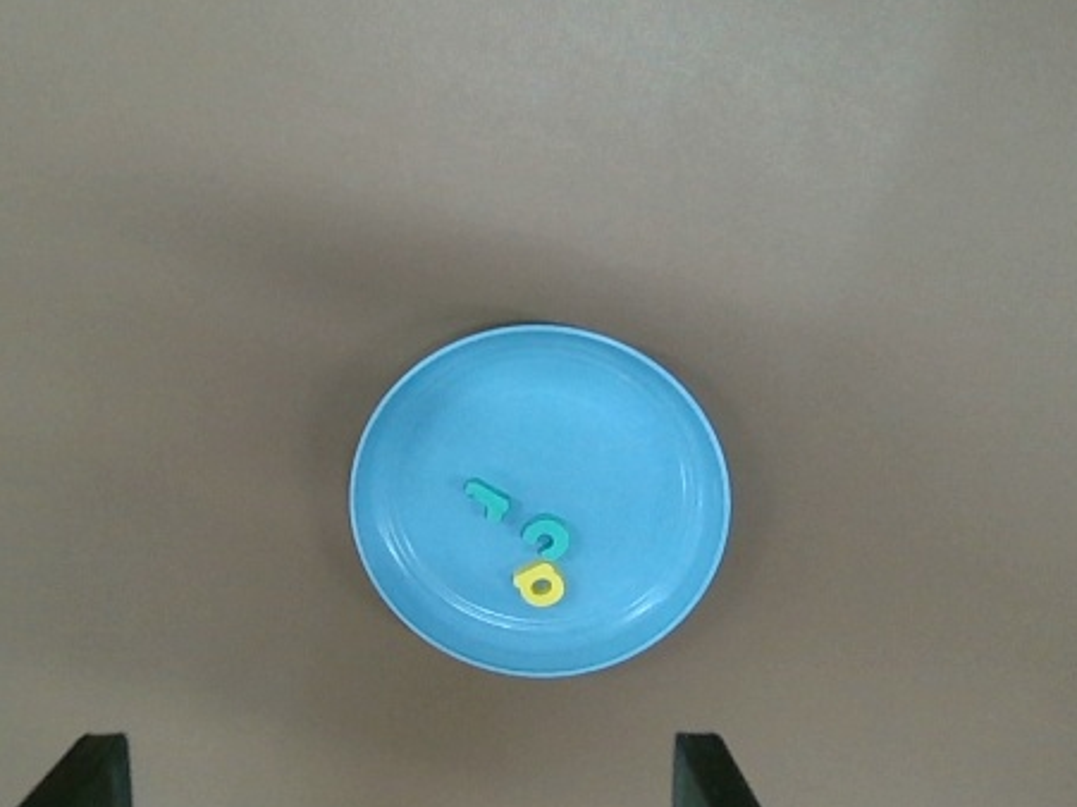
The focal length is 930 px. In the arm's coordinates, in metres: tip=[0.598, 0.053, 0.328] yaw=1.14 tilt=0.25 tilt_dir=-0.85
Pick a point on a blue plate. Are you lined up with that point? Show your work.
Blue plate: at (543, 495)
Where the gripper would land: (505, 333)
Gap right in the image ~ 0.018 m
Gap up in the image ~ -0.093 m
Image right, in the arm's axes = (cos(yaw), sin(yaw)) = (cos(1.14), sin(1.14)) = (0.418, 0.909)
Image up, in the arm's axes = (-sin(yaw), cos(yaw)) = (-0.909, 0.418)
Move = gap right * image right + gap up * image up = 0.018 * (0.418, 0.909) + (-0.093) * (-0.909, 0.418) = (0.092, -0.023) m
Target = tip + move = (0.598, 0.053) + (0.092, -0.023) = (0.690, 0.030) m
Length of the move = sqrt(0.092**2 + (-0.023)**2) = 0.095 m
Lined up (within 0.02 m)? 0.095 >= 0.02, so no
